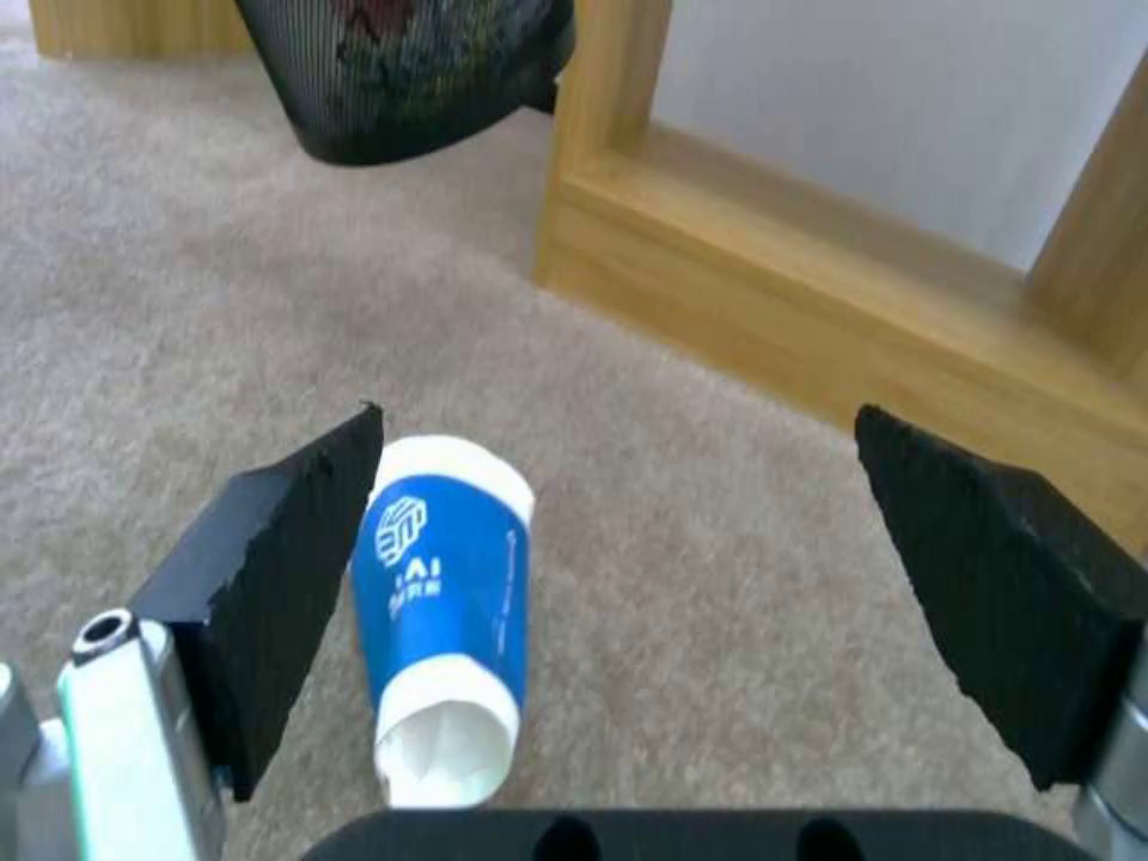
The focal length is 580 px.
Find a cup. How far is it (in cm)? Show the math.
Position in the image: (440, 560)
Edges: (359, 619), (526, 626)
Size in pixels = sqrt((526 - 359)^2 + (626 - 619)^2) = 167 px
Real size ≈ 7.2 cm
Depth = focal length * real size / size in pixels = 580 * 7.2 / 167 = 25.0 cm
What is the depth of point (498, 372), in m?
0.480
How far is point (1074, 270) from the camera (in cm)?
68.8
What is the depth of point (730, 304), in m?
0.557
